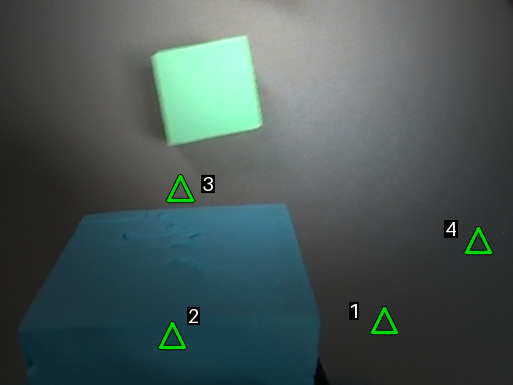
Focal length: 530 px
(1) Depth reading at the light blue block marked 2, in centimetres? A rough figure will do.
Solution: 11
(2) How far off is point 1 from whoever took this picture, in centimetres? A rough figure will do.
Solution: 43
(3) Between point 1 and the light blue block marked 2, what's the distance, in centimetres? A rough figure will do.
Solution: 35
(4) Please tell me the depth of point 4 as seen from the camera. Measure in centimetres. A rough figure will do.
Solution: 43
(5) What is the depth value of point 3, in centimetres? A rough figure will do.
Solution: 40
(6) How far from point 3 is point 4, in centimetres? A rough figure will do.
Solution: 24
